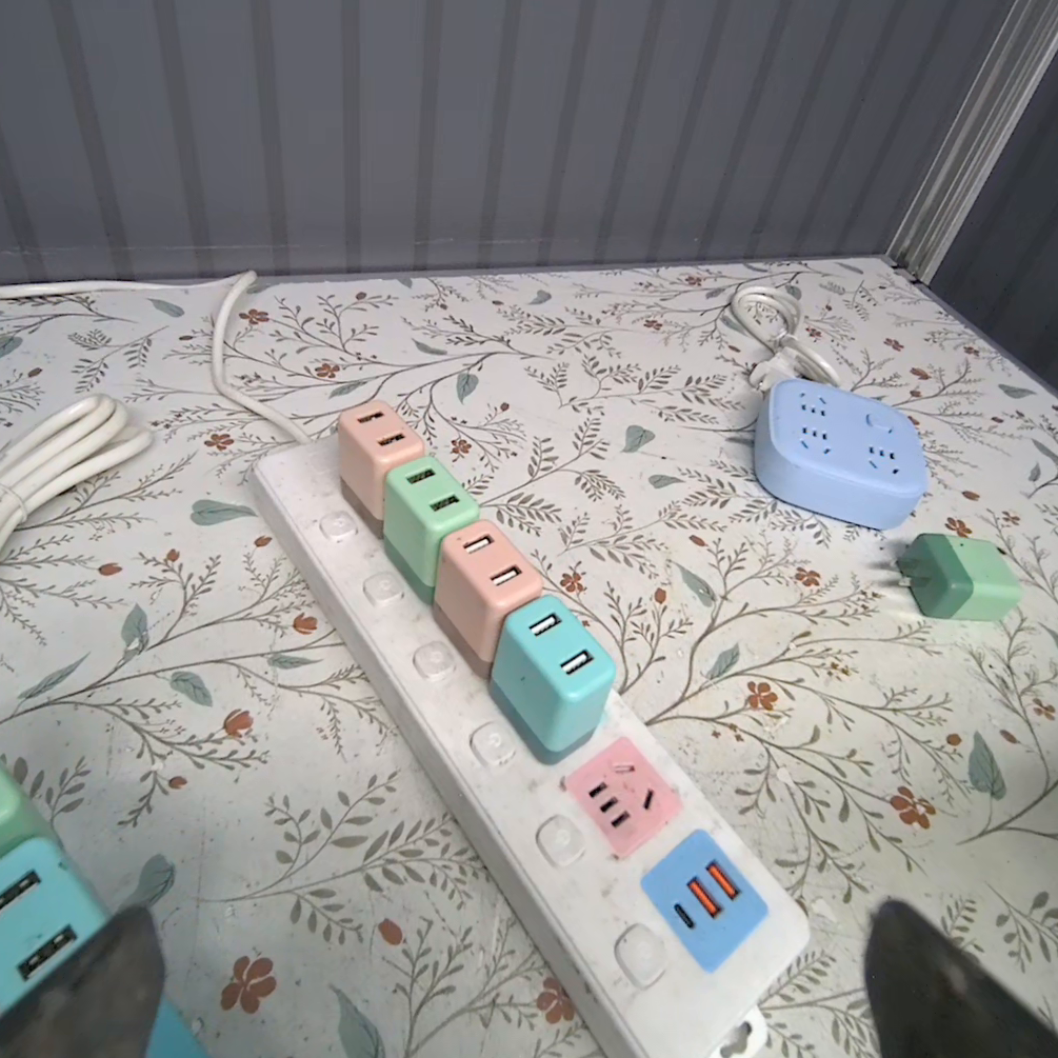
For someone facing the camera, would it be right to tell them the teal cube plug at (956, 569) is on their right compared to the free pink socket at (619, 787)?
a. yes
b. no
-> b
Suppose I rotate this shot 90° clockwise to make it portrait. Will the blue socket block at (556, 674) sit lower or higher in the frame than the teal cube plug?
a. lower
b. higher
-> b
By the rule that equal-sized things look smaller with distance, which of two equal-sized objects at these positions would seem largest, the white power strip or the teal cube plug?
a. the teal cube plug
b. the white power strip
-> b
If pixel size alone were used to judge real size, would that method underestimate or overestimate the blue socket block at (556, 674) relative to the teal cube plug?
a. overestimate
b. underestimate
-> a
